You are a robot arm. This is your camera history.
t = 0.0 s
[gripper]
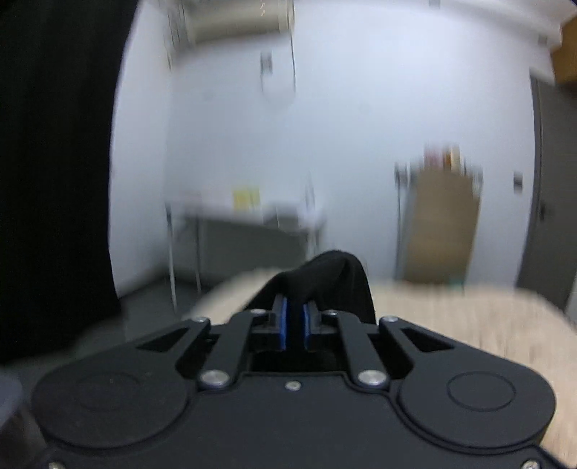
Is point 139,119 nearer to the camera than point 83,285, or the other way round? Point 83,285.
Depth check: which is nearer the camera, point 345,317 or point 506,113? Point 345,317.
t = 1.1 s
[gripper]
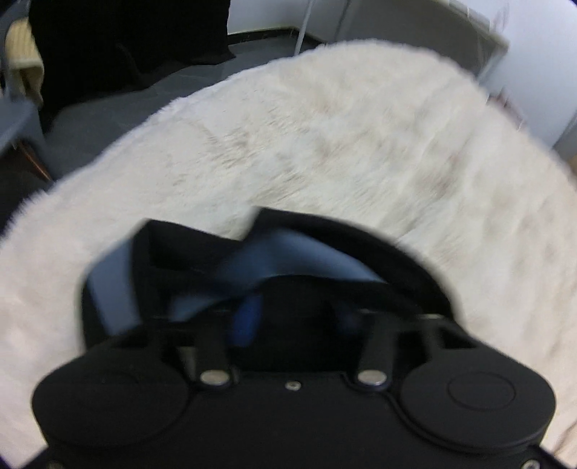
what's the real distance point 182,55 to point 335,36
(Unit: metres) 1.05 m.
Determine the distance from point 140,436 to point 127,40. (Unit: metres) 1.46 m.
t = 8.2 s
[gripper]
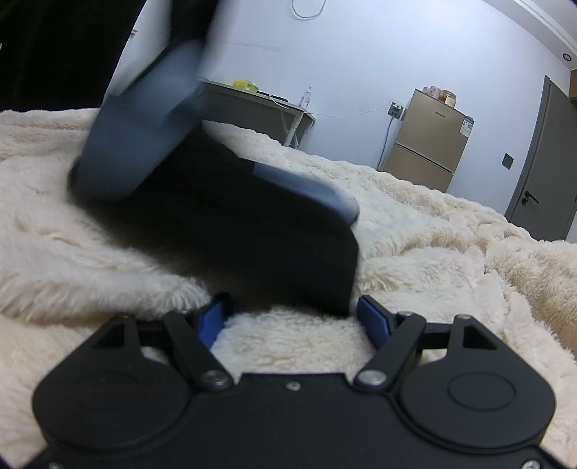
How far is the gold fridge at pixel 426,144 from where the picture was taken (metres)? 1.30 m.
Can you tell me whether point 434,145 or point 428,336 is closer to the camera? Point 428,336.
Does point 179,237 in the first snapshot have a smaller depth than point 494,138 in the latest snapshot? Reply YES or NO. NO.
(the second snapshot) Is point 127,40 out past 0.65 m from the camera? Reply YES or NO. YES.
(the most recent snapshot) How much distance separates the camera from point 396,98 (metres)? 1.55 m.
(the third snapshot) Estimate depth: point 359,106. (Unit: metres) 1.62 m.
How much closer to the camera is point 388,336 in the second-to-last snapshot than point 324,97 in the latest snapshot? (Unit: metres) 1.57 m.
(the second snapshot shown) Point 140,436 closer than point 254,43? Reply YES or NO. YES.
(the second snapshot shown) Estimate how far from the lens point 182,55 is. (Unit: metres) 1.14 m.
